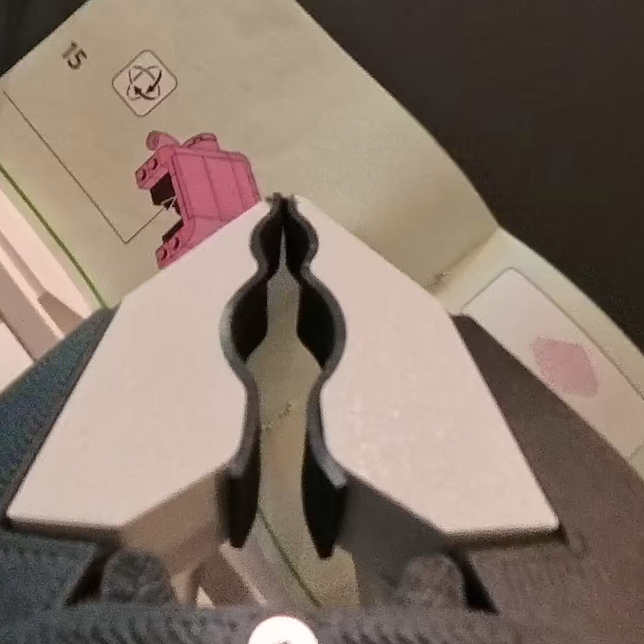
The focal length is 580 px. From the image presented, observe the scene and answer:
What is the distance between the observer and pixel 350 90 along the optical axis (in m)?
0.150

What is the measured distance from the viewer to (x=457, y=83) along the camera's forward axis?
14.6 cm

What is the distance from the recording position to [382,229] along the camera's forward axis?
151 mm

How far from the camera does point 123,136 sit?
0.522 feet

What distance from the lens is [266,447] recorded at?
0.158m

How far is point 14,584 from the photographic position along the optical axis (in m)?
0.060

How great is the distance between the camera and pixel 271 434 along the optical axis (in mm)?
158

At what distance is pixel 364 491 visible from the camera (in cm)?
7.2

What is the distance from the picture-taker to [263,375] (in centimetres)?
15.5
